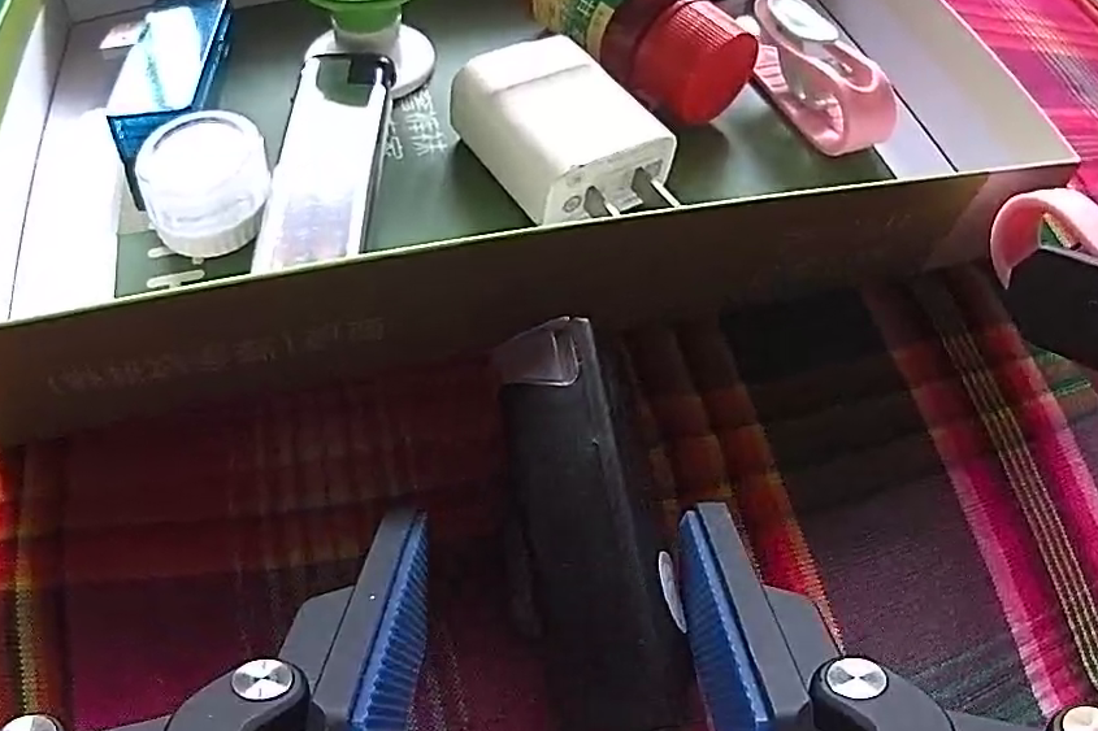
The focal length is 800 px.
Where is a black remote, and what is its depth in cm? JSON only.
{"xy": [599, 556], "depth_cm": 11.0}
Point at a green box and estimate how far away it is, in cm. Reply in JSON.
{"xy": [424, 335], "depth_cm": 13.5}
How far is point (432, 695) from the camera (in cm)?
11.4
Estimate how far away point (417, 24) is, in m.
0.209
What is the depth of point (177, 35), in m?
0.174
